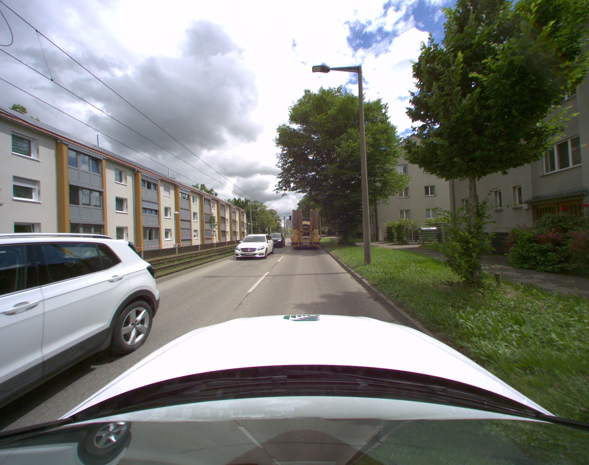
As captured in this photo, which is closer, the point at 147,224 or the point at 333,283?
the point at 333,283

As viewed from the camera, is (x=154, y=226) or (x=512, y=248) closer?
(x=512, y=248)

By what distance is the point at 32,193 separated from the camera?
14.1 m

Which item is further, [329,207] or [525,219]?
[329,207]

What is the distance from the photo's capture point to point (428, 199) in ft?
81.5

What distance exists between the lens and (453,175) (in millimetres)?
4311

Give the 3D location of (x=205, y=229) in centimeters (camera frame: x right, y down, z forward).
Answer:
(-1500, -23, 3546)

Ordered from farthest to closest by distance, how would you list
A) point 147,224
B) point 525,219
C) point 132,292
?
point 147,224
point 525,219
point 132,292

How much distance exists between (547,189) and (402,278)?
963 cm

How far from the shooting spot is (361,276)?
668 centimetres

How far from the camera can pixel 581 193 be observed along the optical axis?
25.6 ft

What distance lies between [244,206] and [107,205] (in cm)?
4624

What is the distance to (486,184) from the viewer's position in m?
12.8

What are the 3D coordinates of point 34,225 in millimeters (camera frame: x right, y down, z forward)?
(-16657, -381, 13889)

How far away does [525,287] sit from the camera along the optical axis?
4.31 metres

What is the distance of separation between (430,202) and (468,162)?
77.7 ft

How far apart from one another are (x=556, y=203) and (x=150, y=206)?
29.8 metres

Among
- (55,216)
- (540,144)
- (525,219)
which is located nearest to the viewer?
(540,144)

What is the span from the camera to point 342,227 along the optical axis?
2128 centimetres

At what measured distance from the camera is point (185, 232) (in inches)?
1173

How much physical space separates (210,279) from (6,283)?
581 centimetres

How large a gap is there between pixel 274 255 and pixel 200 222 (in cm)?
2476

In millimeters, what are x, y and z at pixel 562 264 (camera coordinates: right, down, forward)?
(7210, 910, 6022)
